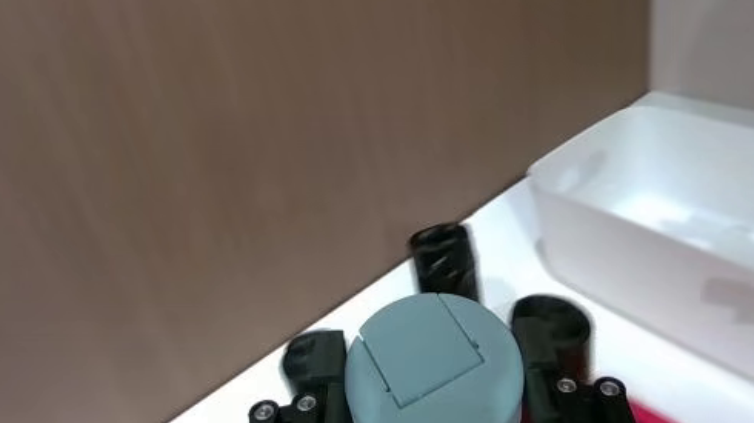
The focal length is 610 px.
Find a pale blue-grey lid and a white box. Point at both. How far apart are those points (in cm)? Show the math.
Pale blue-grey lid: at (433, 365), depth ≈ 17.2 cm
White box: at (734, 228), depth ≈ 62.6 cm
Offset in the image plane ≈ 33.3 cm
Depth offset = 62.6 - 17.2 = 45.4 cm
Straight-line distance = √(offset in the image plane² + depth offset²) = √(33.3² + 45.4²) = 56.3 cm
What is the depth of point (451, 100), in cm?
66.5
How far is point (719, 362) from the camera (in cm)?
49.1
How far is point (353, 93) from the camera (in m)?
0.573
